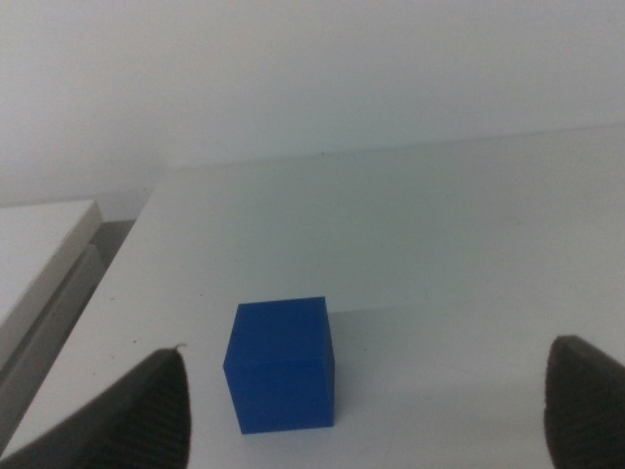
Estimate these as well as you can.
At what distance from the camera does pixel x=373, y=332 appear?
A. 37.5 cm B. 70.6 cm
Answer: A.
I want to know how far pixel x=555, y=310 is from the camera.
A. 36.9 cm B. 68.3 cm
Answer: A.
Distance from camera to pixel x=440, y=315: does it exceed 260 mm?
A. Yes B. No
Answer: A.
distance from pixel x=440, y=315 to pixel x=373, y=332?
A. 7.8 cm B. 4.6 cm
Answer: B.
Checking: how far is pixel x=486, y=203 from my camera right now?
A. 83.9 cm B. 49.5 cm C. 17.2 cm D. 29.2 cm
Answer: B.
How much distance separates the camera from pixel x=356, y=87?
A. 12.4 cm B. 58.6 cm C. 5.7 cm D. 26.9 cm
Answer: B.
